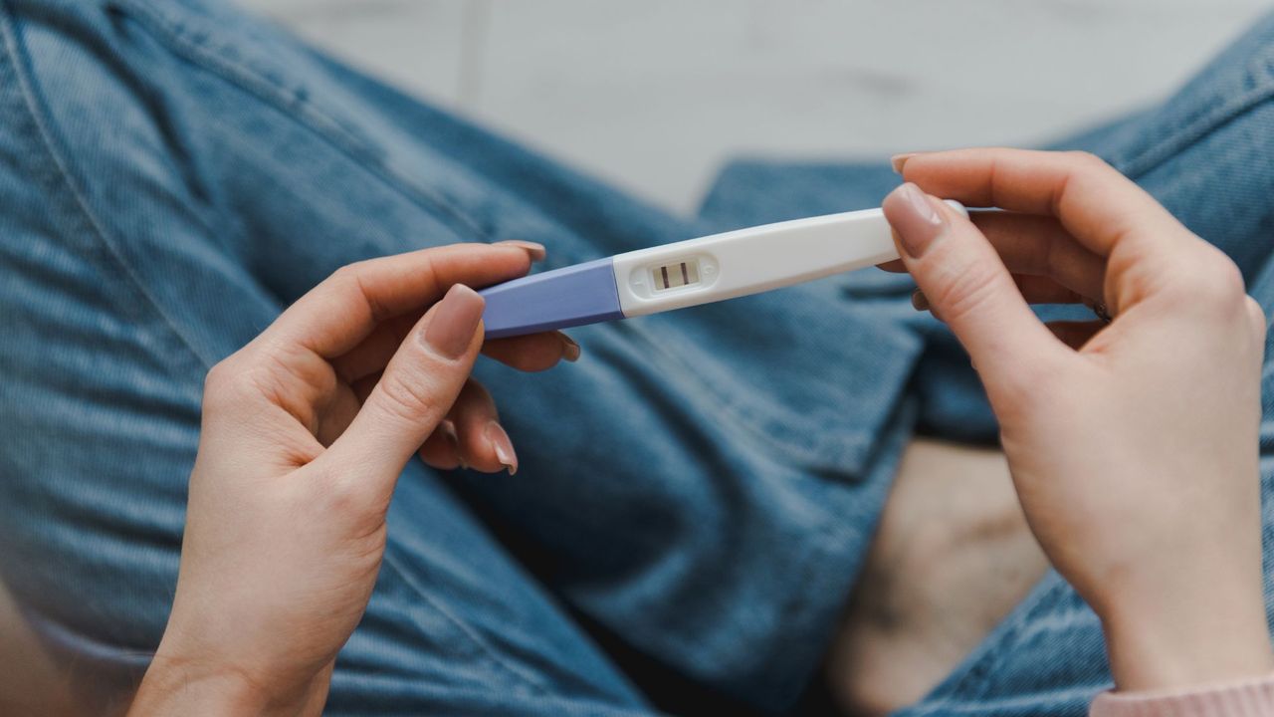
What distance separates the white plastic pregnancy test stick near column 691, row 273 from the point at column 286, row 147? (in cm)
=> 15.4 centimetres
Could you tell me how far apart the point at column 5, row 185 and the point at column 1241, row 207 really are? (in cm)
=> 35.7 centimetres
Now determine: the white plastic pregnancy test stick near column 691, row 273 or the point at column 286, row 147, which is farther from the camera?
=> The point at column 286, row 147
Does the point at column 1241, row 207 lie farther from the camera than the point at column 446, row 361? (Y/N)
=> Y
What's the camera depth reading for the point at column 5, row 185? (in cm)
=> 34.3 centimetres
